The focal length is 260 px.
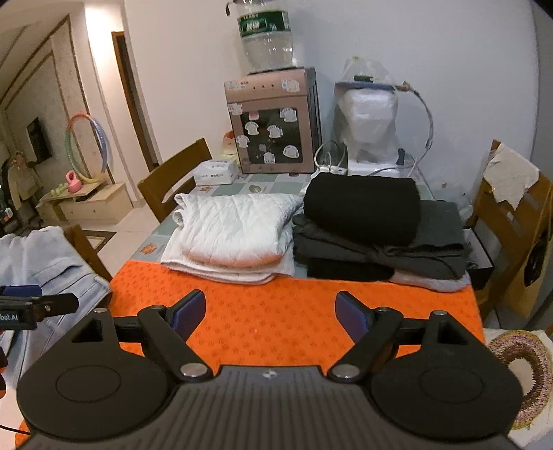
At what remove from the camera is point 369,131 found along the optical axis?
609 millimetres

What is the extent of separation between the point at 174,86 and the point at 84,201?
7.760 ft

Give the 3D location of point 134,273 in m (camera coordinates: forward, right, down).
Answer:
(0.556, -0.344, 0.115)

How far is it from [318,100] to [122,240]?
2235mm

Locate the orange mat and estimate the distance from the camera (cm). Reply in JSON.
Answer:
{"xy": [294, 319], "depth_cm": 41.3}

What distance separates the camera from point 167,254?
1.705ft

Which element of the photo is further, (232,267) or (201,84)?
(201,84)

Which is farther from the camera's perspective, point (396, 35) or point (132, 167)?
point (132, 167)

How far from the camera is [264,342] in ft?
1.254

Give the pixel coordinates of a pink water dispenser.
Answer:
[273, 134]

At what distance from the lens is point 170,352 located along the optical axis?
0.061m

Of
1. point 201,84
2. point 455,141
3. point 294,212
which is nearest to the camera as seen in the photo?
point 294,212

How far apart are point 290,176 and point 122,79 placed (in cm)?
260.5

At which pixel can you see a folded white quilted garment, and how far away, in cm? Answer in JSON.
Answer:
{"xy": [234, 232], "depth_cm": 46.8}

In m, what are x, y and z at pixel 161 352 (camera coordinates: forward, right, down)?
(0.061, -0.032, 0.035)

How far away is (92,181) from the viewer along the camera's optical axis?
2.602m

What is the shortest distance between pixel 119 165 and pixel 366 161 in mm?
2731

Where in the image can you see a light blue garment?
[44,263]

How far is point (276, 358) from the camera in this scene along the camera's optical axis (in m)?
0.355

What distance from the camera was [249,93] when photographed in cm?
75.1

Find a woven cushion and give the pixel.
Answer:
[523,374]

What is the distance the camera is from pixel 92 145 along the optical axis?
239.9 centimetres
